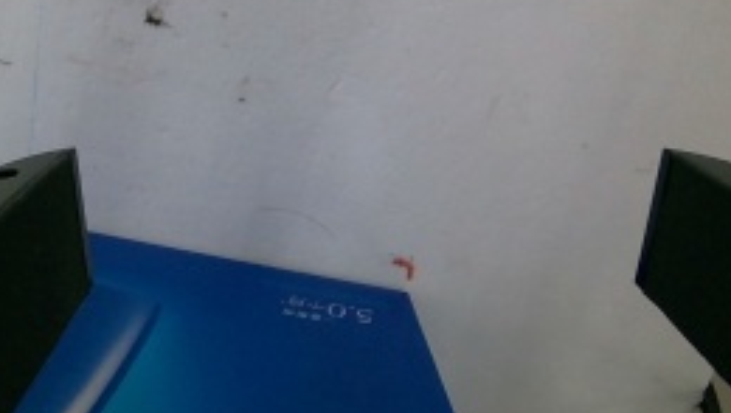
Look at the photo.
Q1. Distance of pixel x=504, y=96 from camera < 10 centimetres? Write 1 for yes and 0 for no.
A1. 0

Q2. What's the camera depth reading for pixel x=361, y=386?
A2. Seen from the camera, pixel x=361, y=386 lies at a depth of 18.2 centimetres.

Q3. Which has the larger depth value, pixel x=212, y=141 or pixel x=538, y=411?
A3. Checking pixel x=212, y=141 against pixel x=538, y=411, the farther from the camera turns out to be pixel x=538, y=411.

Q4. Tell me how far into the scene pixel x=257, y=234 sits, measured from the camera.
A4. The distance between the lens and pixel x=257, y=234 is 23.9 centimetres.

